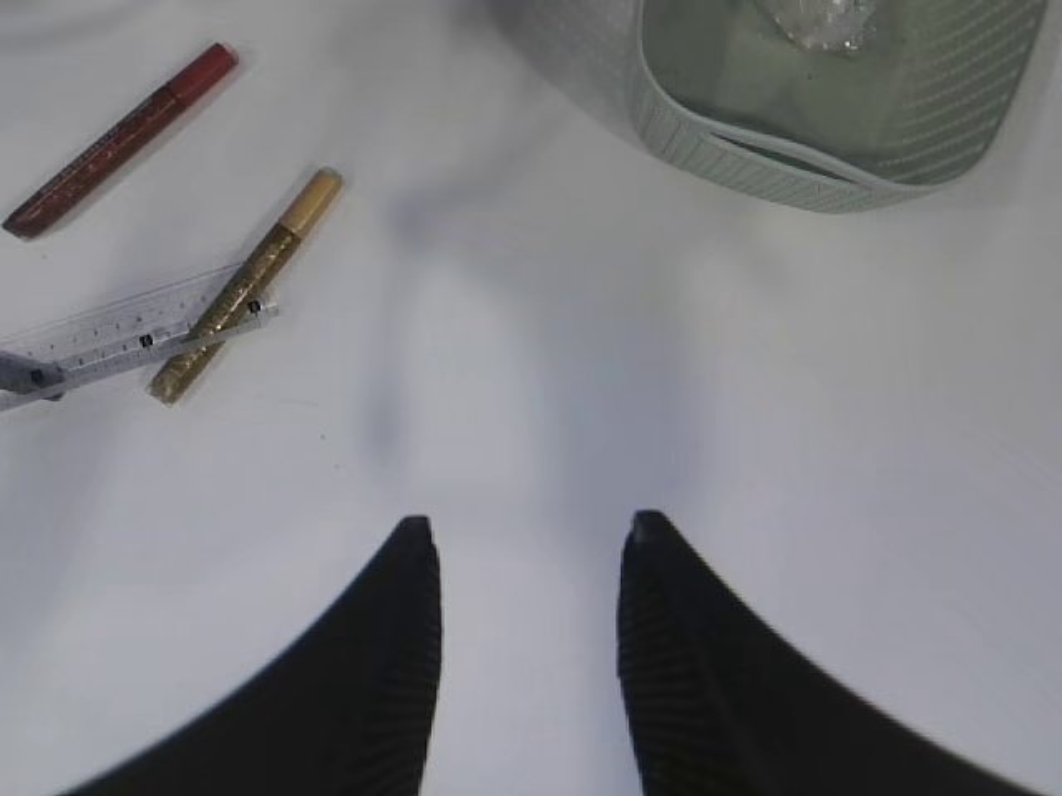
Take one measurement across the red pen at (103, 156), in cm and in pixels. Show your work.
Actual size ≈ 13.1 cm
Endpoints: (14, 234), (229, 49)
Size in pixels = √((229 - 14)² + (234 - 49)²) = 284 px
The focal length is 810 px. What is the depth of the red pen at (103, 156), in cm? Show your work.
Distance from the camera = focal length × actual size / size in pixels = 810 × 13.1 / 284 = 37.4 cm
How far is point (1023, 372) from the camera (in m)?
0.400
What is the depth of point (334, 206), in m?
0.393
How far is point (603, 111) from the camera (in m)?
0.402
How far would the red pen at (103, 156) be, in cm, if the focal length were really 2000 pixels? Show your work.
Distance from the camera = focal length × actual size / size in pixels = 2000 × 13.1 / 284 = 92.3 cm
